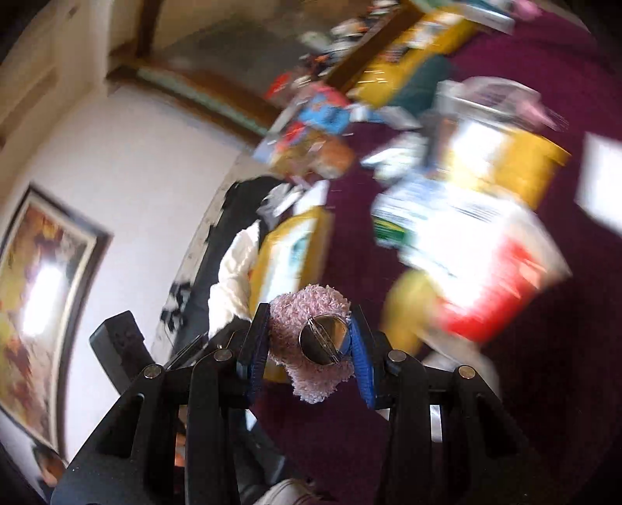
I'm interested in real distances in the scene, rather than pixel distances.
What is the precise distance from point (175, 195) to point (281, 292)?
1447 mm

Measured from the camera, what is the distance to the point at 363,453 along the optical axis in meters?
0.15

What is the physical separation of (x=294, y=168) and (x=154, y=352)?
1403 millimetres

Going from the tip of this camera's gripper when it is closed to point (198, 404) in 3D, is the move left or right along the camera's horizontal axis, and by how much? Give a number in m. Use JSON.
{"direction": "left", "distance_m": 0.031}

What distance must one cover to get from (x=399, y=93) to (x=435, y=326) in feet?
1.05

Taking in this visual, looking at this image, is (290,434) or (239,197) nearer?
(290,434)

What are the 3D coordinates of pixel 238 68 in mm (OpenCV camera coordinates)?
(-473, -1255, 1213)

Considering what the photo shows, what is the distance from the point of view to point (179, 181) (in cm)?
150.7

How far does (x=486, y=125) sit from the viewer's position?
17.0cm

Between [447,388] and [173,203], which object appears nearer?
[447,388]

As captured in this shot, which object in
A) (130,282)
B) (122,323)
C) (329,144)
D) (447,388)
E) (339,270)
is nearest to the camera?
(447,388)

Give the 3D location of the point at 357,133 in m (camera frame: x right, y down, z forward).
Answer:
(0.112, -0.278, 0.494)

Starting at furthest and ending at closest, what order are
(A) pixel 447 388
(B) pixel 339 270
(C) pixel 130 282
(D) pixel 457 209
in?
(C) pixel 130 282
(B) pixel 339 270
(D) pixel 457 209
(A) pixel 447 388

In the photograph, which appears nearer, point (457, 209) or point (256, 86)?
point (457, 209)

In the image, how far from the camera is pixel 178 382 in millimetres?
64

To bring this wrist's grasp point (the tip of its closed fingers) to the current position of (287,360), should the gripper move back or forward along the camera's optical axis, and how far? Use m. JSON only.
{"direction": "back", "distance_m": 0.023}

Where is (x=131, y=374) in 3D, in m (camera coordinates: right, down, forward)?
(-0.146, 0.100, 0.139)

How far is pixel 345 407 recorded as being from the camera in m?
0.20

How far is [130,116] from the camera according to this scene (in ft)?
4.29

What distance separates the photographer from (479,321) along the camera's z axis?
11.8cm

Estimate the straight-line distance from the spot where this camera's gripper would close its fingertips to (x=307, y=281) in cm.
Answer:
20.2

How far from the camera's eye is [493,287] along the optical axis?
113 mm

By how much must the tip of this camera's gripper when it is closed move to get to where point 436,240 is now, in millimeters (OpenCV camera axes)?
(87, -46, 19)

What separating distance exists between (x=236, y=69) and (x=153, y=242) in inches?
51.32

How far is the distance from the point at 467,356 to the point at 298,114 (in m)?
0.58

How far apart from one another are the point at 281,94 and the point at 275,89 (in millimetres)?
20

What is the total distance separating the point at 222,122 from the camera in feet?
5.02
